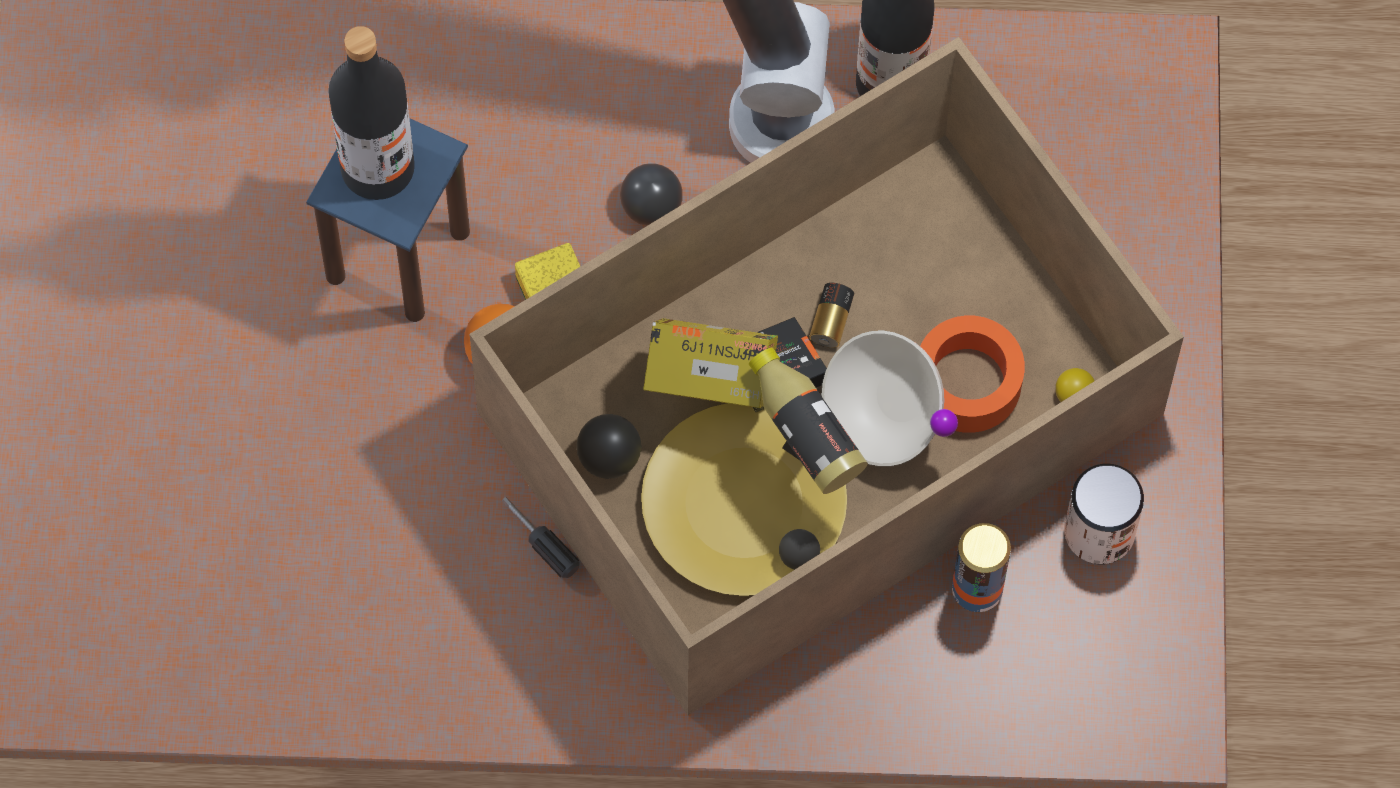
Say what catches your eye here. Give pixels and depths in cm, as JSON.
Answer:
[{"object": "can", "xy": [981, 567], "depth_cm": 500.0}]

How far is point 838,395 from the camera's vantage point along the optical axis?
5175 millimetres

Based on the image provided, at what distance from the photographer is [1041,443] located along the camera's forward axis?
501.6cm

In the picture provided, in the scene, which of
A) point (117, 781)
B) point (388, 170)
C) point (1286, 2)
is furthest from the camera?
point (1286, 2)

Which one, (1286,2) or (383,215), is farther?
(1286,2)

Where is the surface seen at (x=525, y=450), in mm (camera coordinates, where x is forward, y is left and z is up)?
(5075, 179, -58)

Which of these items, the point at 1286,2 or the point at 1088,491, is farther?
the point at 1286,2

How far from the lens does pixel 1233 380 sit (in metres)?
6.071

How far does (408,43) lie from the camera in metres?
5.354

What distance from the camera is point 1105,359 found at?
17.134 ft

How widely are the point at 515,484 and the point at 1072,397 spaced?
607 mm

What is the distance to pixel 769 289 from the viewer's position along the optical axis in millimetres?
5249

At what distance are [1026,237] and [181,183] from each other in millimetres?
904

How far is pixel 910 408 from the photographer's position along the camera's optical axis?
16.935 ft

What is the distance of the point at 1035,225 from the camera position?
17.072ft

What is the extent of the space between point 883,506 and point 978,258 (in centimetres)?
29.9

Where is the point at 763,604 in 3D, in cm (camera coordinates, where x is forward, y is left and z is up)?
(490.4, -6.3, -20.8)

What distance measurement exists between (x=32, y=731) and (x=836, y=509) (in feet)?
2.818
